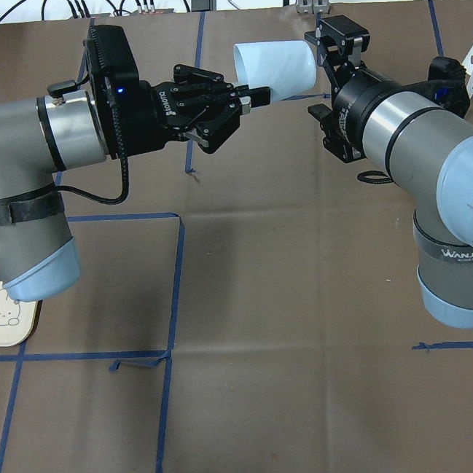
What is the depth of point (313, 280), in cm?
83.2
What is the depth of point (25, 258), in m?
0.497
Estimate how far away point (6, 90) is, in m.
1.037
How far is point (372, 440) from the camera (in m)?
0.726
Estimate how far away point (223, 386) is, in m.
0.773
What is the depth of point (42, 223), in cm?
50.0
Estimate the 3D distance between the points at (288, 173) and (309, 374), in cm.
35.1
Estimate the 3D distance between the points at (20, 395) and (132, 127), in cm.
52.8
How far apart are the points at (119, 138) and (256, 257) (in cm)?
39.5
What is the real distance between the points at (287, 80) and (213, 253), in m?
0.381
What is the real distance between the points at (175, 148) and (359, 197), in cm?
35.7
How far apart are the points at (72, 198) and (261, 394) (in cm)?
49.0
